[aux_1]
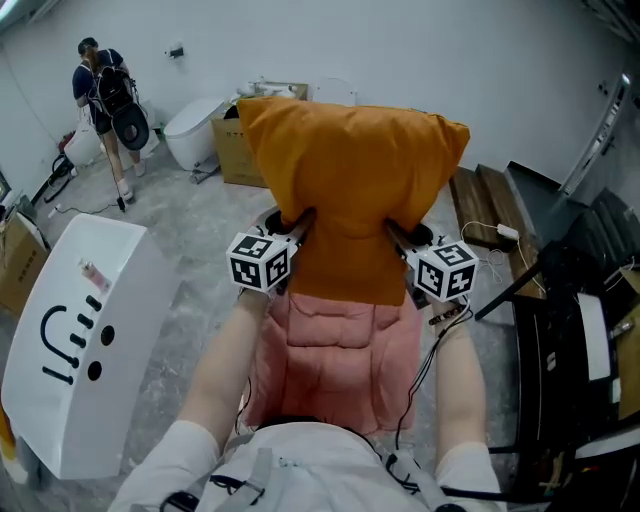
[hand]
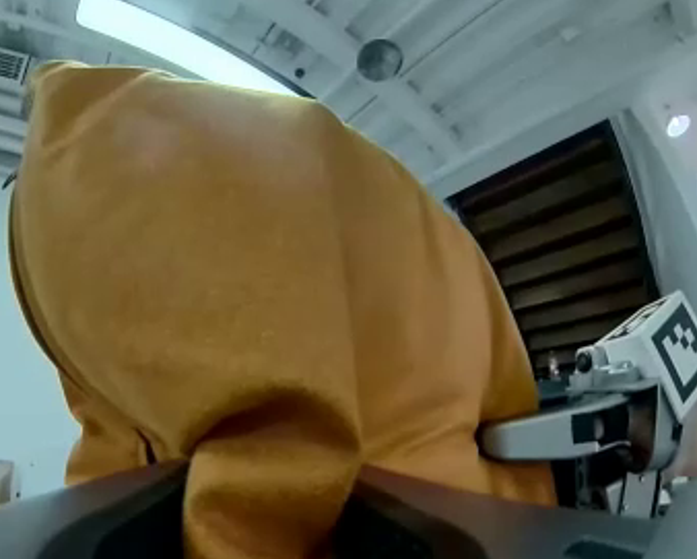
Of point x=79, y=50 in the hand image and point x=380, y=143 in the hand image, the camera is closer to point x=79, y=50 in the hand image.
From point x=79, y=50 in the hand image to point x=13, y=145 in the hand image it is 74 centimeters.
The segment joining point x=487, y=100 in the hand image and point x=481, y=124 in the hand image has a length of 18 centimeters.
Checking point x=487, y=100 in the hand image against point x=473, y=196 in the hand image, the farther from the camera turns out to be point x=473, y=196 in the hand image.
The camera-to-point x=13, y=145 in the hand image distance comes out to 112 centimeters.
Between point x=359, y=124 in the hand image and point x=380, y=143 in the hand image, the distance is 23 centimeters.
